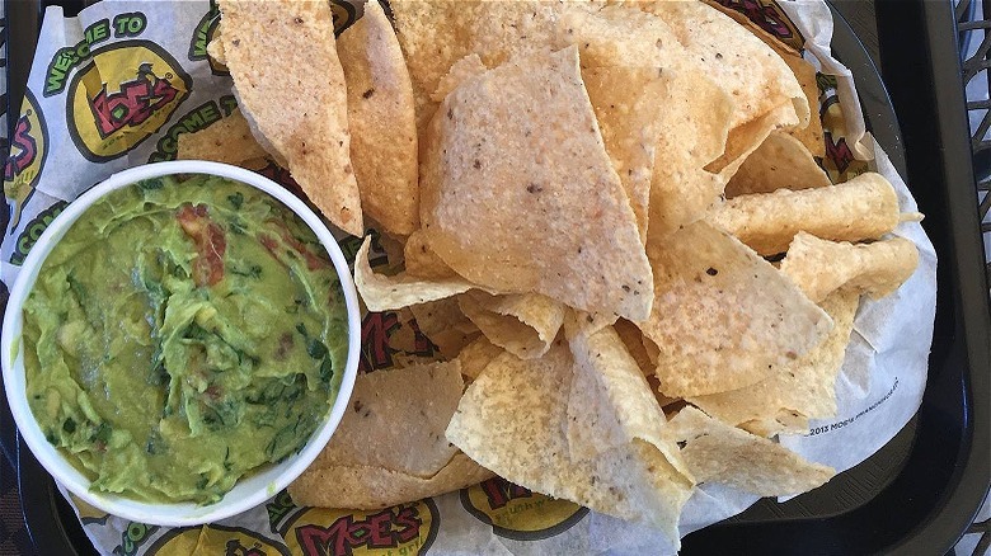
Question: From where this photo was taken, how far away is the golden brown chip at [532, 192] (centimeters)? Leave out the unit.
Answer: 30.2

